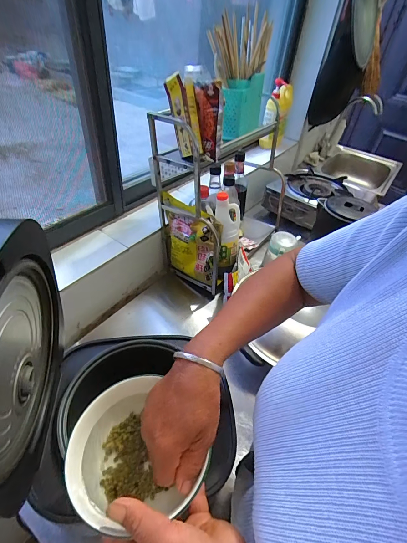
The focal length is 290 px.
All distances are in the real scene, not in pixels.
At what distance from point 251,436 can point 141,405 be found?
28.5cm

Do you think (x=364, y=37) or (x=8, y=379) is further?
(x=364, y=37)

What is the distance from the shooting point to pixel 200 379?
276 mm

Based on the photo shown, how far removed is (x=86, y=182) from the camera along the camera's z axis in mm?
676

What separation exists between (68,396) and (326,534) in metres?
0.345

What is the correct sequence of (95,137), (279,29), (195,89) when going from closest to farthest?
(195,89), (95,137), (279,29)

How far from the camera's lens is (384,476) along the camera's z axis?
6.83 inches

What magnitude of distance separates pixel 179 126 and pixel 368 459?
23.15 inches

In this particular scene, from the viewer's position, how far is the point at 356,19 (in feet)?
3.507

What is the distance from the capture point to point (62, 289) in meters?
0.580

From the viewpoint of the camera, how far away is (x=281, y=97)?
1.147 m

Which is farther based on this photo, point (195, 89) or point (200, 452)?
point (195, 89)

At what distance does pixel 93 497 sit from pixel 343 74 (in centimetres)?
153.2

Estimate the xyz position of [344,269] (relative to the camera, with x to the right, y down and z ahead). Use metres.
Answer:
(0.152, -0.002, 0.310)

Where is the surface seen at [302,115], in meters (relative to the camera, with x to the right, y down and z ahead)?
(0.422, -0.665, 1.232)

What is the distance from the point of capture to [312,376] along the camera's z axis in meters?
0.244

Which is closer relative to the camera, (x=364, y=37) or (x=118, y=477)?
(x=118, y=477)

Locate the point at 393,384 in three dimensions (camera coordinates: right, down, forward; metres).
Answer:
(0.126, 0.075, 0.191)

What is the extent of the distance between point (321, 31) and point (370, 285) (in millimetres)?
1336

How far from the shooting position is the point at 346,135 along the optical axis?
7.169 feet

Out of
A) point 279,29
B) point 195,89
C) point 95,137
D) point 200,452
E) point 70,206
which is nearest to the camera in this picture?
point 200,452

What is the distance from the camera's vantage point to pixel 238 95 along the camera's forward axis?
0.671 meters

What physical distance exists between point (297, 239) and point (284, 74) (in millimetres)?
760
